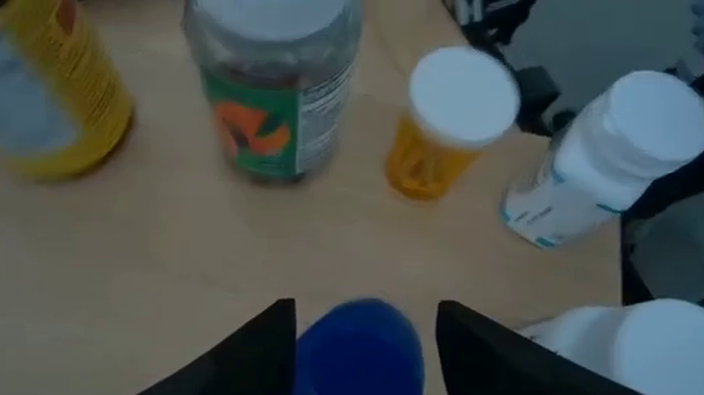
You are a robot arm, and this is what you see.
State the distance between the gripper fingertips and the blue cap at (363, 337). Answer in a sentence.
The separation between the fingertips and the blue cap at (363, 337) measures 1.2 cm.
To have my jaws aim straight at the blue-capped bottle at (358, 386), which way in my camera view: up or down? Answer in a sentence.
In the wrist camera image, pointing straight at the blue-capped bottle at (358, 386) requires the gripper to move down.
how much to nudge the hand left or right for the blue-capped bottle at (358, 386)
Answer in a sentence.
Relative to the jaws, the side-to-side position of the blue-capped bottle at (358, 386) is 0.4 cm to the left.
